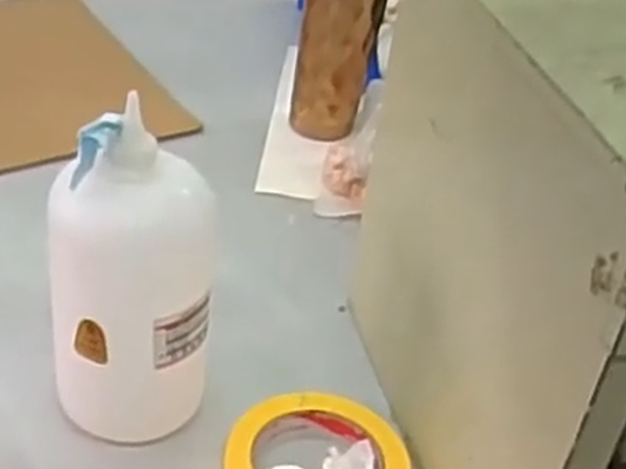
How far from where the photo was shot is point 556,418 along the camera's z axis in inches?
17.35

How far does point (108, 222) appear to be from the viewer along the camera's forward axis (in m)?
0.524

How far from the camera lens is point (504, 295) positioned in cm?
49.3

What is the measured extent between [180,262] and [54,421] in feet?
0.498

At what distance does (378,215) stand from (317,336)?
0.104 meters

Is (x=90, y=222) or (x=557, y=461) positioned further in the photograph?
(x=90, y=222)

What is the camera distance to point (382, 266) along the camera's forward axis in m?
0.652

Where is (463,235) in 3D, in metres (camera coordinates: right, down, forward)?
(0.080, 0.001, 0.537)

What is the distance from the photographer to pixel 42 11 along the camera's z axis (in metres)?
1.072

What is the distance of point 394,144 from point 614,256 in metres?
0.247

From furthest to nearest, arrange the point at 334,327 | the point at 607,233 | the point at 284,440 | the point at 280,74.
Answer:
the point at 280,74 > the point at 334,327 > the point at 284,440 > the point at 607,233

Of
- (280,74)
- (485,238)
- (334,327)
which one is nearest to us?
(485,238)

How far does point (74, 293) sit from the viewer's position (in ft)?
1.790

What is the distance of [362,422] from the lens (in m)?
0.614

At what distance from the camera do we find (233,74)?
99.4 centimetres

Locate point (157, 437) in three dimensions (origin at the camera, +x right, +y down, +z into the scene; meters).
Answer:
(-0.095, 0.125, 0.601)

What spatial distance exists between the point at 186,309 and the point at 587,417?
0.234m

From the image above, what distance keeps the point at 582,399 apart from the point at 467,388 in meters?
0.123

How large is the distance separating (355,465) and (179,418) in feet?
0.370

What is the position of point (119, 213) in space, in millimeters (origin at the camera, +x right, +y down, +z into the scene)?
(-103, -11, 525)

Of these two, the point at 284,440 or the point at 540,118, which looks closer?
the point at 540,118

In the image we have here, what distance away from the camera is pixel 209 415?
2.059 ft
